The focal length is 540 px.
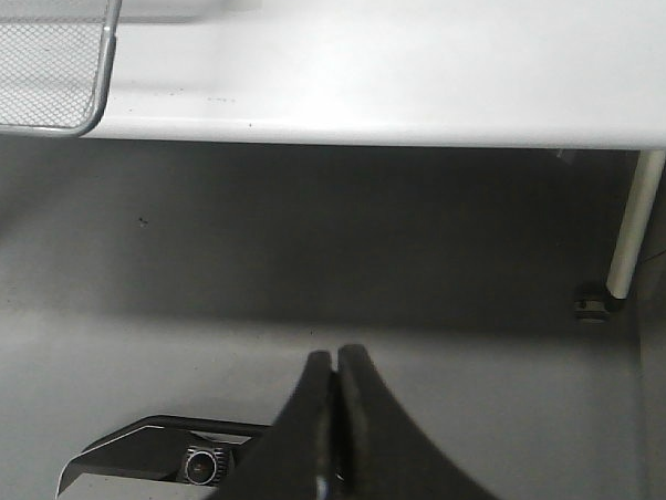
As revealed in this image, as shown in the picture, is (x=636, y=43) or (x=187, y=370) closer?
(x=636, y=43)

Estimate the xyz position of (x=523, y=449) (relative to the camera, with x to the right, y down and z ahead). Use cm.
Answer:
(32.2, 33.7, 92.1)

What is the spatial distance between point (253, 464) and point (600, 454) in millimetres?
992

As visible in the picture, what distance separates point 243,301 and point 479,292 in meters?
0.428

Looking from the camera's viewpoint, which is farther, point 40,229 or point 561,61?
point 40,229

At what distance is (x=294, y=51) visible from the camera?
39.4 centimetres

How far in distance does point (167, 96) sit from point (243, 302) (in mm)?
639

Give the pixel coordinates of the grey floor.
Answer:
[425,278]

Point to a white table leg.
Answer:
(634, 221)

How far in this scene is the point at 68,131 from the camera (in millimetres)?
332

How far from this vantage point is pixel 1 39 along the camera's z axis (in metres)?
0.416

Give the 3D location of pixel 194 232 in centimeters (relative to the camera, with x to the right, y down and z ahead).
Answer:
(-25.7, -3.2, 100.9)

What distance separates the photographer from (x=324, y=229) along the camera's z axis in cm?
100.1

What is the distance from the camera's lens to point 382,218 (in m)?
0.996

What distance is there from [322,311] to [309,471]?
0.922 metres

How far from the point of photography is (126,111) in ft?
1.299

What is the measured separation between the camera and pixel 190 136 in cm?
38.9

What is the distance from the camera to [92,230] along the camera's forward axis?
101.2 centimetres
